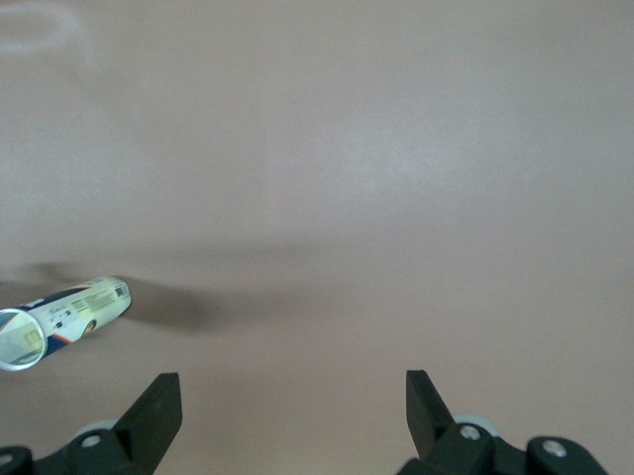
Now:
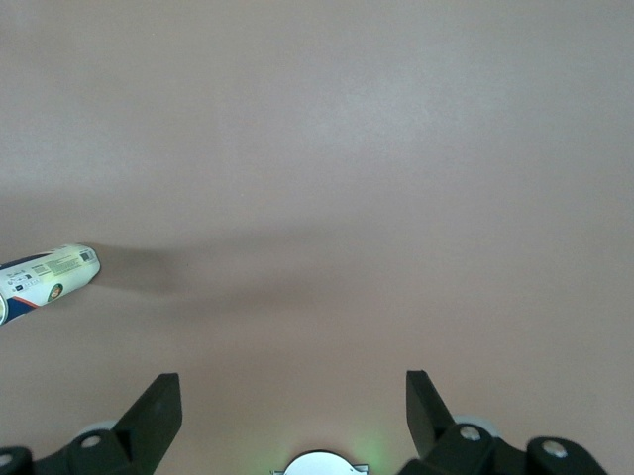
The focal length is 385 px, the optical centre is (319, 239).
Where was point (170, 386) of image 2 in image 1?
on the gripper
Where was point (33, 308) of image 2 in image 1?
[66, 344]
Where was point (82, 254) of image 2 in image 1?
[117, 289]
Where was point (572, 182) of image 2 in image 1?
[611, 261]
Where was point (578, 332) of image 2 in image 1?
[610, 413]
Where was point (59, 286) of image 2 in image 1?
[94, 322]
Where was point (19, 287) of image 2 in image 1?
[59, 324]
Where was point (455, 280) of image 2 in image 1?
[486, 348]
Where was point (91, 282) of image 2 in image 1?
[121, 316]
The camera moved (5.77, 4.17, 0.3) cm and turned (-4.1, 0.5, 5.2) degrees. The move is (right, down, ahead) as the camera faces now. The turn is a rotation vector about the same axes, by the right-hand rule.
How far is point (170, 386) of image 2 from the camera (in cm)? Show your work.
Same point in image 1: it moves with the camera, so can't triangulate
Estimated depth ≈ 14.0 cm
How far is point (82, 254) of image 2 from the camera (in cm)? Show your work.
Same point in image 1: (117, 289)
Lens distortion: small
Corrected for the turn = (117, 289) rotated by (4.1, -0.5, -5.2) degrees = (119, 280)
Parallax in x = 119 - 82 = 37 px
Pixels from centre = 119 - 319 = -200 px
Depth = (focal length × move right - pixels from centre × move ahead) / parallax = (385 × 5.77 - (-200) × 0.3) / 37 = (2221.45 - (-60)) / 37 = 2281.45 / 37 = 61.7 cm
